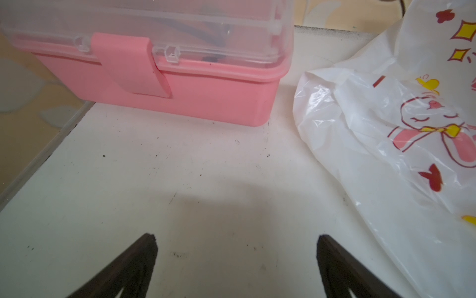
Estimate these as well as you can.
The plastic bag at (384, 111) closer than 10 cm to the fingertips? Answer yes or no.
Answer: no
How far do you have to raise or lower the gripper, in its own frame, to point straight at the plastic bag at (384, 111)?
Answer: up 4.5 cm
